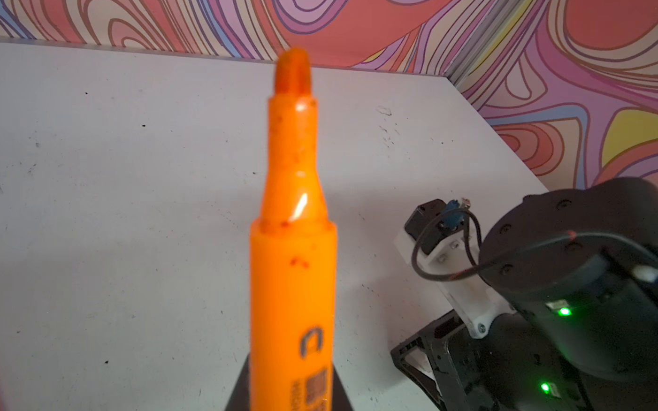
point [491, 248] compared to point [455, 65], nearer ... point [491, 248]
point [607, 282] vs point [241, 104] farther ... point [241, 104]
lens-to-point [514, 188] distance ... 60 centimetres
point [514, 188] to point [455, 65] straight line ... 36 centimetres
